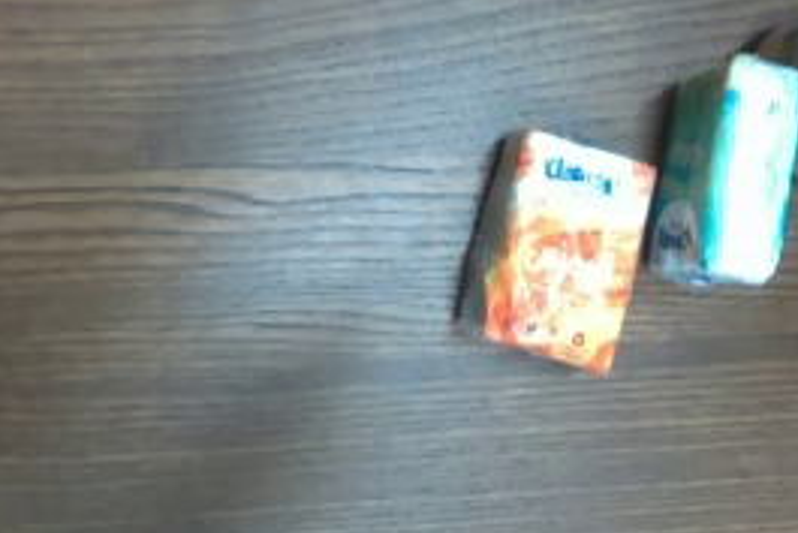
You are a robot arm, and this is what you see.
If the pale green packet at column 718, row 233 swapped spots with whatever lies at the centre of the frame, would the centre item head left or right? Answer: Right.
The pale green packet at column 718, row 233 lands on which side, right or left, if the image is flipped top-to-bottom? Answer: Right.
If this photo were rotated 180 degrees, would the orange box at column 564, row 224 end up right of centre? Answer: No.
